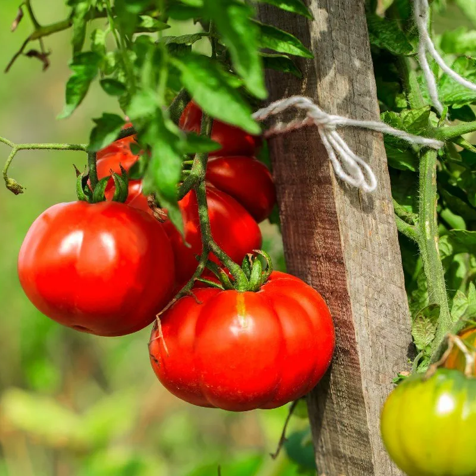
Q1. open gripper how much for the thick green stem at pixel x=431, y=240?
A1. 0.010 metres

Q2. Estimate the tomato cluster at pixel x=157, y=262's real width, not how big it looks in the image.
A2. 0.145 metres

Q3. Please report the distance between the lens and the thick green stem at pixel x=431, y=240.
A3. 0.478 metres

Q4. I want to know how far the ripe red tomato at pixel x=244, y=345 is from the camera.
A4. 0.439 metres

